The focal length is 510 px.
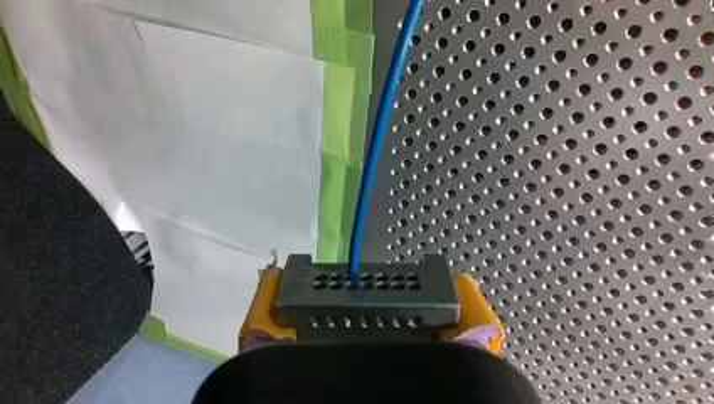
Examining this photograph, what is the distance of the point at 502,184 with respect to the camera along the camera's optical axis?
1.329 ft

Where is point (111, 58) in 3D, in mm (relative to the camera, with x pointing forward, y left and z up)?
(503, 244, 156)

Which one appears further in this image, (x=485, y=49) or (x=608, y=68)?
(x=485, y=49)

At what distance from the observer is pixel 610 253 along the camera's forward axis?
396mm

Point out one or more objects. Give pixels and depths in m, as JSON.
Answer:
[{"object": "perforated tabletop", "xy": [571, 169], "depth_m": 0.374}]

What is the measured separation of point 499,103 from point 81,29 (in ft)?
1.35

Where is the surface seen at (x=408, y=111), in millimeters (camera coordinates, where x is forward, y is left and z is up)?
(401, -39, 83)

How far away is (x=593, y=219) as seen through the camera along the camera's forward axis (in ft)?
1.27

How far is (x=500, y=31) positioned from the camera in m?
0.34

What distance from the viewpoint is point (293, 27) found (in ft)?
1.32

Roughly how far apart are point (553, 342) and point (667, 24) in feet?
0.92

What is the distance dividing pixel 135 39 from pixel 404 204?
0.30 metres

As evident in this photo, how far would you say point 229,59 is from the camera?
0.44 meters

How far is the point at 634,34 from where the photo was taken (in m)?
0.32

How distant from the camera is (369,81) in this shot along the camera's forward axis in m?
0.40

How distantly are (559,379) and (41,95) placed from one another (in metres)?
0.63

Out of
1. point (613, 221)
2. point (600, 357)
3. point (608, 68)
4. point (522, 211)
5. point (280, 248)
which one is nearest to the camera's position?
point (608, 68)

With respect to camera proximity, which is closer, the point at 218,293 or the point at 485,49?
the point at 485,49
